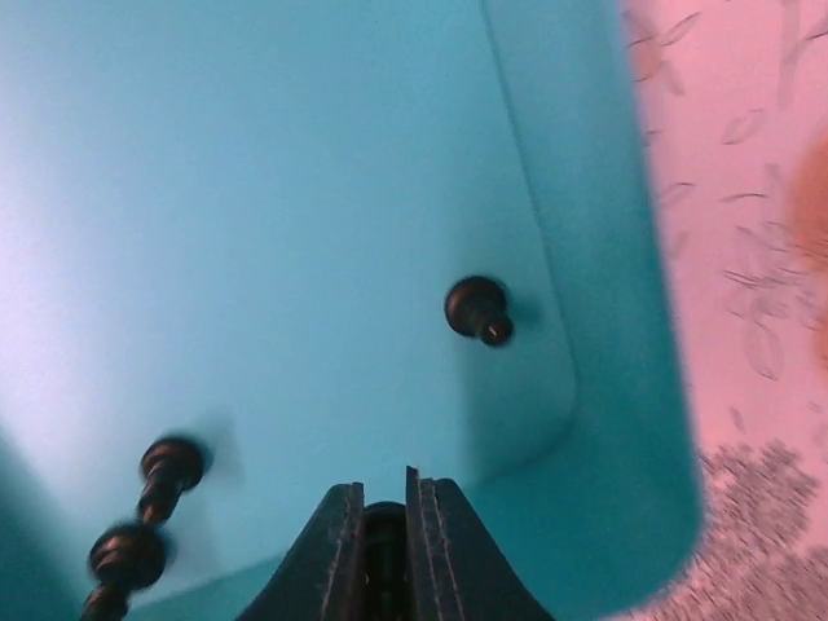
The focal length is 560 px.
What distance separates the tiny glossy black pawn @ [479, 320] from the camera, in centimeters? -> Roughly 13.6 cm.
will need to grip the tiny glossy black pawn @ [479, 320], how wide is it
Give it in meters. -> Around 0.017 m across.
